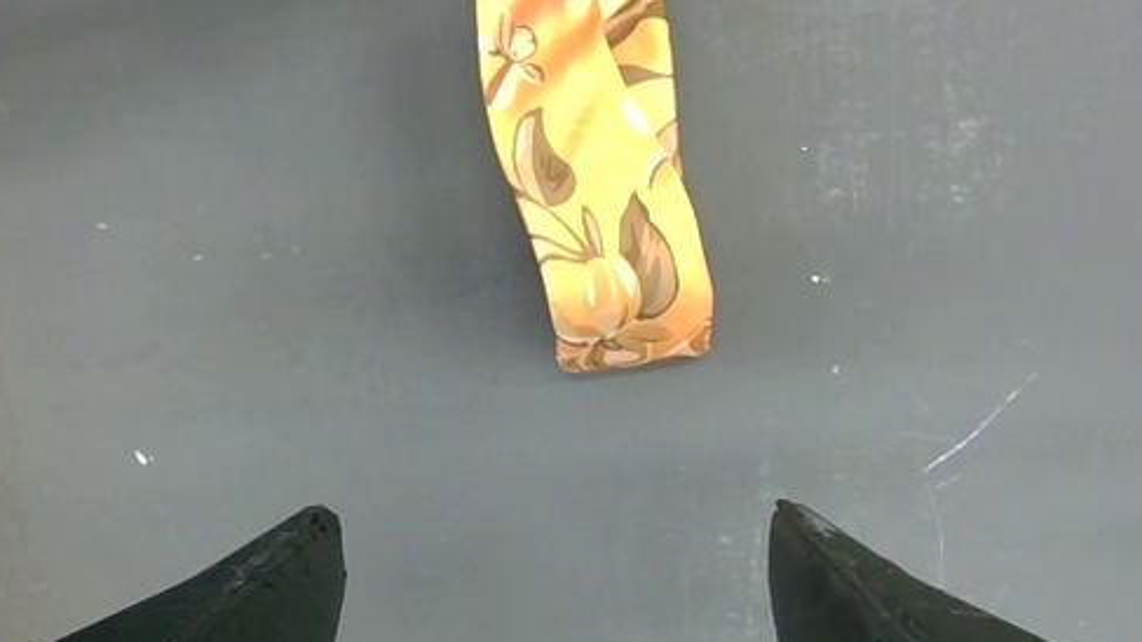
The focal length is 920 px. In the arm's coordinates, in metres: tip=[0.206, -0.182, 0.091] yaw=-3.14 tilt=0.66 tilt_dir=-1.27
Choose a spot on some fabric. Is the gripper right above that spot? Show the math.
Fabric: pixel (573, 24)
Spot straight below the gripper: (629, 412)
Gap right in the image ≈ -0.009 m
Gap up in the image ≈ 0.086 m
Image right, in the arm's axes = (cos(yaw), sin(yaw)) = (cos(-3.14), sin(-3.14)) = (-1.000, -0.002)
Image up, in the arm's axes = (-sin(yaw), cos(yaw)) = (0.002, -1.000)
Move = gap right × image right + gap up × image up = -0.009 × (-1.000, -0.002) + 0.086 × (0.002, -1.000) = (0.009, -0.086) m
Goal = tip + move = (0.206, -0.182) + (0.009, -0.086) = (0.215, -0.268) m
Distance to move = √(0.009² + (-0.086)²) = 0.086 m
Lined up (within 0.02 m)? 0.086 ≥ 0.02, so no
